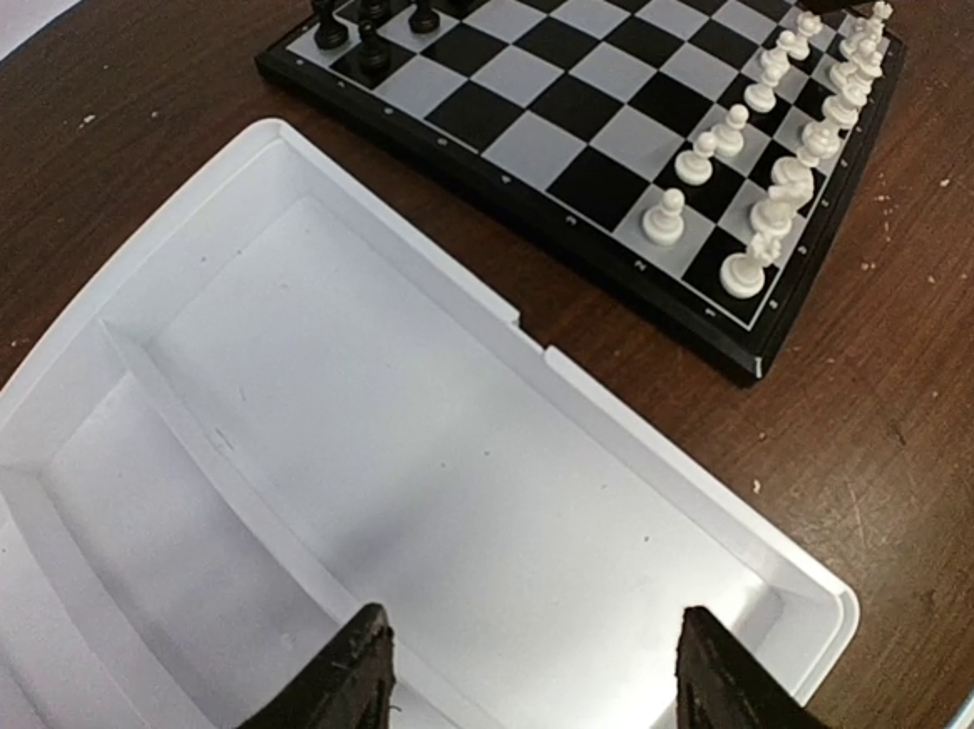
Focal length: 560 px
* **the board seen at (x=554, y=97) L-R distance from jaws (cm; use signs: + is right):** 0.8
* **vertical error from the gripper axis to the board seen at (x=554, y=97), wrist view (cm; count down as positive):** -9.0
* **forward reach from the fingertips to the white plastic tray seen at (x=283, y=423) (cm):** 10.0
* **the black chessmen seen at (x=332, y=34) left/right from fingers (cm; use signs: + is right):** -10.1
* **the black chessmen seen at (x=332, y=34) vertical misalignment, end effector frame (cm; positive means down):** -12.9
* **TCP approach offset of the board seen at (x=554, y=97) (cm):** 19.5
